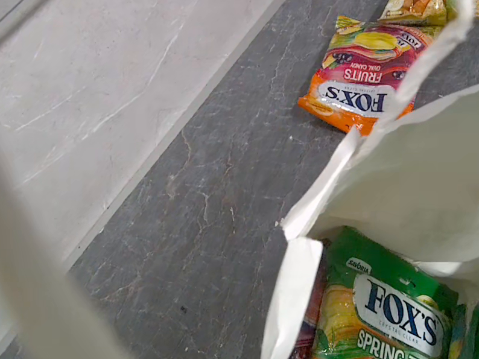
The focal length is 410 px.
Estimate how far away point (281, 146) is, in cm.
49.4
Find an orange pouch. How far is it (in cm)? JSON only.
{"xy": [370, 56], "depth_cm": 47.4}
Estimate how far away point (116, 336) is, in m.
0.432
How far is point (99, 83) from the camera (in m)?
0.493
